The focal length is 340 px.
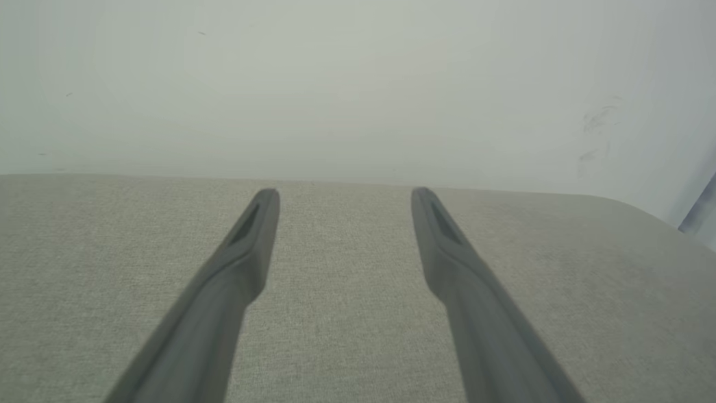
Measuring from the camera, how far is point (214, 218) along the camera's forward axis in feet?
1.180

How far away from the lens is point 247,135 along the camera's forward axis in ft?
2.019

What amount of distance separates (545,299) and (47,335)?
397mm

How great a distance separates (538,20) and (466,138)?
0.260 meters

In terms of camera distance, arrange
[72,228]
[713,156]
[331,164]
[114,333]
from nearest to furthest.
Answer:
[114,333], [72,228], [331,164], [713,156]

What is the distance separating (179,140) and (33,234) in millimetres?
331

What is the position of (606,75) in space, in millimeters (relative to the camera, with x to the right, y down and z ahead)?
(550, -279, 706)

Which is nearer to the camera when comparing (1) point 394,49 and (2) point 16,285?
(2) point 16,285

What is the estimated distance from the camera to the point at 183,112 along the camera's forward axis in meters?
0.572

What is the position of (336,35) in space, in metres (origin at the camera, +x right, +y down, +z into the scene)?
(-0.037, -0.286, 0.554)

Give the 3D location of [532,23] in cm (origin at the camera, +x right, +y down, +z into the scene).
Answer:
(33.6, -34.3, 61.2)

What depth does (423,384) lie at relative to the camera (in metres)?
0.237

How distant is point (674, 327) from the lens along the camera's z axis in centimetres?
32.3

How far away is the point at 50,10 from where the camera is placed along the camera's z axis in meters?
0.457

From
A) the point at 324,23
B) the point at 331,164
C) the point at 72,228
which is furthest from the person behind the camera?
the point at 331,164

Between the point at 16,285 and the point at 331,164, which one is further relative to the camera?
the point at 331,164

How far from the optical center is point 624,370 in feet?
0.892

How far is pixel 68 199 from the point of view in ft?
1.171

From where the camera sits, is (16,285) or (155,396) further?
(16,285)

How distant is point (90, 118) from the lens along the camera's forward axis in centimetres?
54.9

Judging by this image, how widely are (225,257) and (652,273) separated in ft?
1.674

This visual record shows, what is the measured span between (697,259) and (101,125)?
37.64 inches

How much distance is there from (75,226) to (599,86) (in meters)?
0.945
